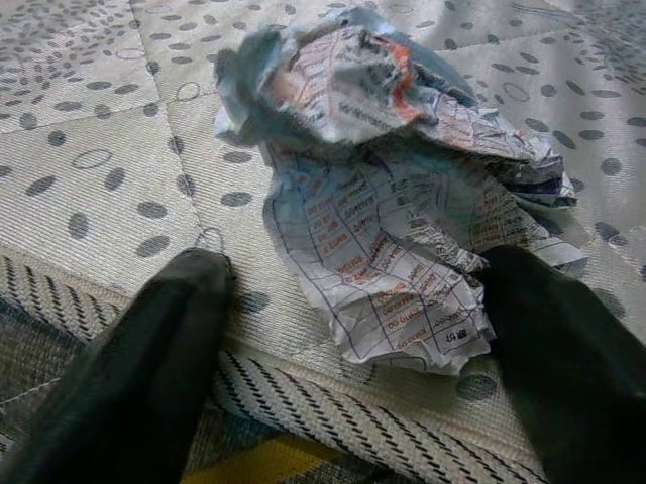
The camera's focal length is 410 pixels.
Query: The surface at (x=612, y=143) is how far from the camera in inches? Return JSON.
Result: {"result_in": 5.1}
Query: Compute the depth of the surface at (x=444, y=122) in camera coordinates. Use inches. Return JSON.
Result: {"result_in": 3.5}
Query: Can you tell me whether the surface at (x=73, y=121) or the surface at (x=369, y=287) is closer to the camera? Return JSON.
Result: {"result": "surface at (x=369, y=287)"}
